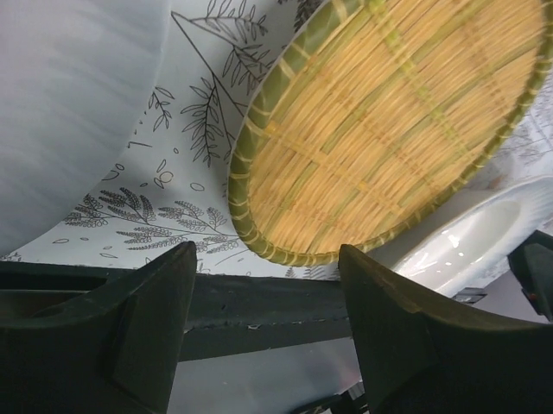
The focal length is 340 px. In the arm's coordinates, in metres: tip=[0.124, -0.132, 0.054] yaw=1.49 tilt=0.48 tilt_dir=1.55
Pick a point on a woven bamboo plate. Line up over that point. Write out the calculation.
Woven bamboo plate: at (392, 97)
Going straight down, the gripper lands at: (252, 228)
Error right in the picture ≈ 0.079 m
Error up in the picture ≈ 0.041 m
Picture right, in the arm's axes = (cos(yaw), sin(yaw)) = (cos(1.49), sin(1.49)) = (0.081, 0.997)
Picture up, in the arm's axes = (-sin(yaw), cos(yaw)) = (-0.997, 0.081)
Move = error right * picture right + error up * picture up = 0.079 * (0.081, 0.997) + 0.041 * (-0.997, 0.081) = (-0.034, 0.082) m
New position = tip + move = (0.124, -0.132) + (-0.034, 0.082) = (0.090, -0.050) m
Length of the move = sqrt((-0.034)^2 + 0.082^2) = 0.089 m
Lined up already (within 0.02 m)? 0.089 >= 0.02, so no
